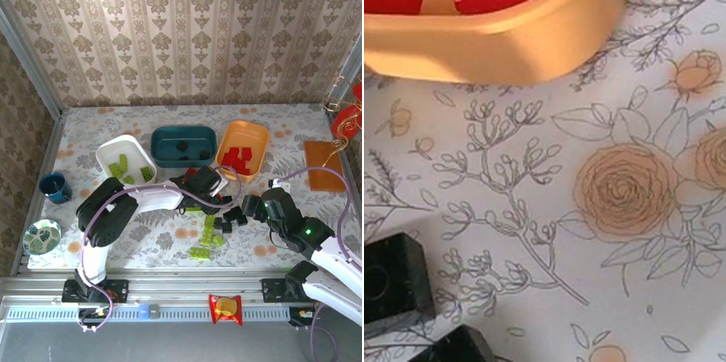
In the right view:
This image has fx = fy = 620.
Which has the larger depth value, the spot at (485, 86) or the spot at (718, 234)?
the spot at (485, 86)
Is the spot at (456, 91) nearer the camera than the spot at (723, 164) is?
no
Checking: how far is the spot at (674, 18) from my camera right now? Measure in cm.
26.8cm
